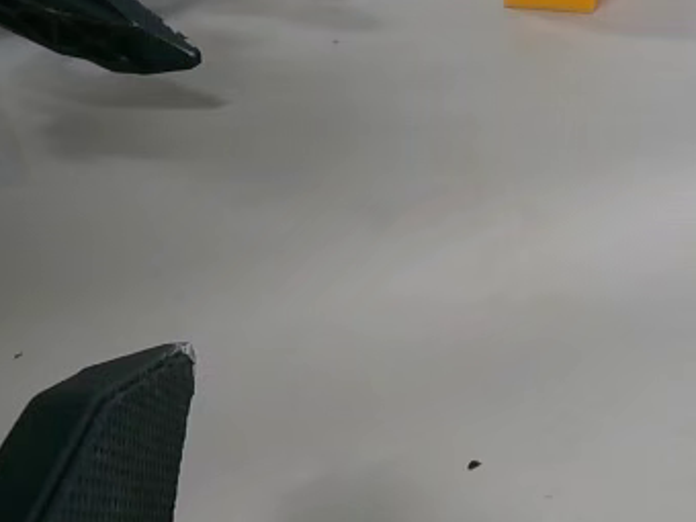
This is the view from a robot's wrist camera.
Input: What's the camera depth reading for pixel (x=647, y=496)? In centimetres, please.
Output: Close to 12.8 cm.
Input: What's the camera depth reading for pixel (x=566, y=508)? In centimetres, please.
Output: Close to 13.0 cm.
Input: What's the camera depth reading for pixel (x=3, y=125)? In centimetres, please.
Output: Close to 25.2 cm.
Input: What's the camera depth reading for pixel (x=576, y=518)? In centimetres, please.
Output: Close to 12.8 cm.
Input: What's the camera depth reading for pixel (x=281, y=494)? In centimetres, please.
Output: Close to 13.9 cm.
Input: What's the camera depth reading for pixel (x=166, y=447)? In centimetres, please.
Output: Close to 9.2 cm.
Input: What is the depth value of pixel (x=527, y=471)? In centimetres, please.
Output: Its depth is about 13.6 cm.
